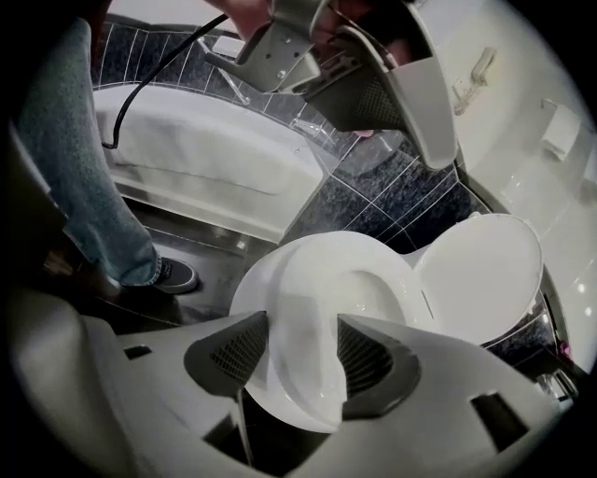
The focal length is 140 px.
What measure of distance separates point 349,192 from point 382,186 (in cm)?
14.0

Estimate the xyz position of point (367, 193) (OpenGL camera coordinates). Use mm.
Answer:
(264, 196, -507)

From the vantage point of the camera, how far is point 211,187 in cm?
44.9

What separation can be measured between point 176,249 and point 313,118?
3.754 ft

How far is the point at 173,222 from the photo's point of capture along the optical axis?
1.526ft

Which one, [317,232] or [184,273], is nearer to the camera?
[184,273]

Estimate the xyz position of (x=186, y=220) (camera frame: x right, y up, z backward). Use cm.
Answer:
(-48.0, 9.7, -50.1)

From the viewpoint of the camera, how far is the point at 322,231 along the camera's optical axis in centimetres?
66.2

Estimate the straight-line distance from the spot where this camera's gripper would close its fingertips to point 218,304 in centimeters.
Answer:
44.0

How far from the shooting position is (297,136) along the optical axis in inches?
31.21

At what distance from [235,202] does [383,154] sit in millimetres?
562

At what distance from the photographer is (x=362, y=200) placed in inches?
20.89

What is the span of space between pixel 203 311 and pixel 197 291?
0.227 feet

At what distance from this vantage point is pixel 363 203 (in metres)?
0.544

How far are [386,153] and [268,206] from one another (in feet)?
1.553

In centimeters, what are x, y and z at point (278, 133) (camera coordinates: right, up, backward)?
(-13.1, 68.0, -74.2)

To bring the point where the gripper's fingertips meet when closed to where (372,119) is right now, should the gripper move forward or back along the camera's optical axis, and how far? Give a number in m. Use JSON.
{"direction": "back", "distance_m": 0.023}

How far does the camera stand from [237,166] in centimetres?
41.0

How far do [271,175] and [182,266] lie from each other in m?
0.417

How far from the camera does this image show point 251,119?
0.666 metres

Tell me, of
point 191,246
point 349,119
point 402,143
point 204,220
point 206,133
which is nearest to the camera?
point 349,119

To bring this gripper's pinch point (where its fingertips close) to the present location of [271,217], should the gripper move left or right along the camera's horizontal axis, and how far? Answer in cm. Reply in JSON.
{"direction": "left", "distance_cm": 11.2}

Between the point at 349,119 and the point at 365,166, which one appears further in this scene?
the point at 365,166

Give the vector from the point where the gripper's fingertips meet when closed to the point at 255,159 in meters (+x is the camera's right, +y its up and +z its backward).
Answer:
(-0.135, 0.323, -0.295)

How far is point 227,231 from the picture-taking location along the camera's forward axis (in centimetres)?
59.5

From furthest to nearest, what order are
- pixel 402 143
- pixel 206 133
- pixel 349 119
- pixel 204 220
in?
pixel 204 220, pixel 402 143, pixel 206 133, pixel 349 119

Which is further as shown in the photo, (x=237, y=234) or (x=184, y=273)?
(x=237, y=234)
